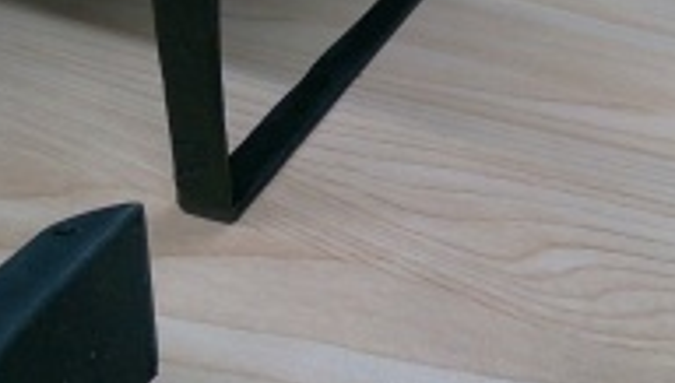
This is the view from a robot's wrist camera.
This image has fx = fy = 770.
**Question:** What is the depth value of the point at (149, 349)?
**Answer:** Estimated at 11.0 cm.

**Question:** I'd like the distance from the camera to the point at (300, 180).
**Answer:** About 26.8 cm.

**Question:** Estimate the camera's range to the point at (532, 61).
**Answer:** 34.5 cm.

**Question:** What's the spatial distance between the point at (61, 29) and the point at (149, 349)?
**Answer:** That's roughly 27.2 cm.

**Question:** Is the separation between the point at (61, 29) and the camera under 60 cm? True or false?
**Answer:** True.

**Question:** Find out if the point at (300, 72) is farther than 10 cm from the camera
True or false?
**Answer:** True.

